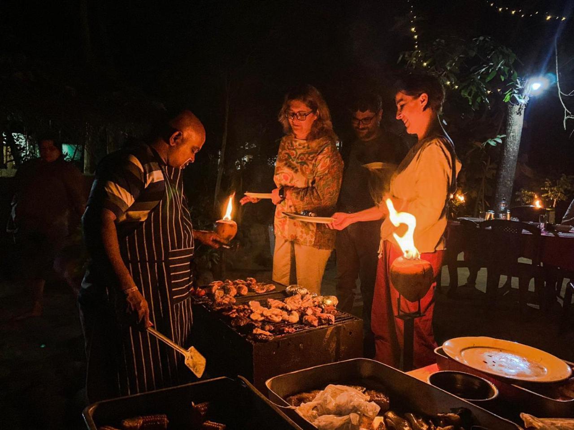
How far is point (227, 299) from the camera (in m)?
3.900
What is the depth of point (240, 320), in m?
3.355
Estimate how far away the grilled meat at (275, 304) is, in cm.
377.3
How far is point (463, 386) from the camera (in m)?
2.182
